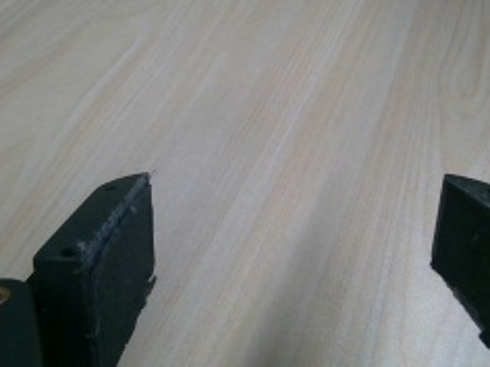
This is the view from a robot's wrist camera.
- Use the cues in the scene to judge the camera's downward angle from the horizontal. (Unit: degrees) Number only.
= 58
